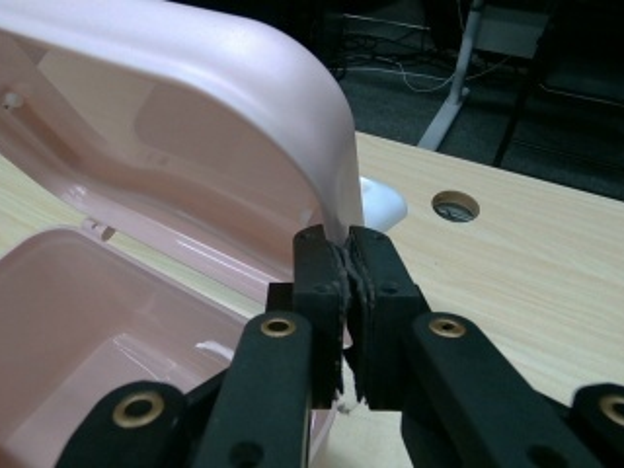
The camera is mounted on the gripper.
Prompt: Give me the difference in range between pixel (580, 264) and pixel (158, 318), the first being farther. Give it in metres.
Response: approximately 0.100 meters

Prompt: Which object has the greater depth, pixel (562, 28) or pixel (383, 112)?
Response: pixel (383, 112)

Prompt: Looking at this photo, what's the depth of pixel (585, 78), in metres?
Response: approximately 1.042 meters

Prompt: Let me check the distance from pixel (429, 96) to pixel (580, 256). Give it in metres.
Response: approximately 1.501 meters

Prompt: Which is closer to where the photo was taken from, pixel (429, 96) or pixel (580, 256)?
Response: pixel (580, 256)

